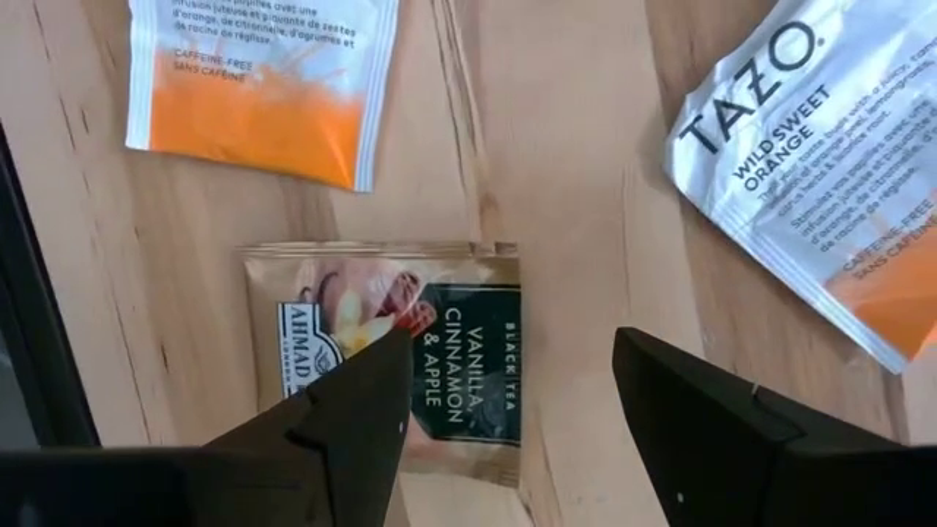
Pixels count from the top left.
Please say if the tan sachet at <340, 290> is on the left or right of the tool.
left
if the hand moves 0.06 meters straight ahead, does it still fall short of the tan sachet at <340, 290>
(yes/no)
no
